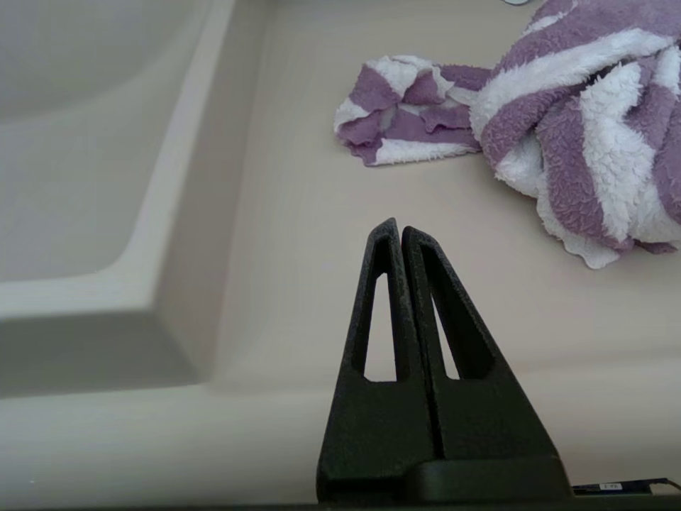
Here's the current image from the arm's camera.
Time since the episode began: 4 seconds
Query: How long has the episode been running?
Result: The episode has been running for 4 seconds.
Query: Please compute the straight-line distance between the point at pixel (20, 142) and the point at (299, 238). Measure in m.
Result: about 0.294m
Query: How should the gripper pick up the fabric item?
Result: Pinch a raised fold and lift gently.
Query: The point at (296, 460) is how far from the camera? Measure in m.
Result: about 0.176m
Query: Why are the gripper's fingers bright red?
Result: The gripper's fingers are not red; they are black.
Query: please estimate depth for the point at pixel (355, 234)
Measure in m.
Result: about 0.248m
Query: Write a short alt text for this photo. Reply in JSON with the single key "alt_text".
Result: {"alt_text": "A gripper above a pale surface, with a crumpled striped cloth nearby"}
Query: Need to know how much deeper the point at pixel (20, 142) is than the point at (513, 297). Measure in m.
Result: about 0.179m
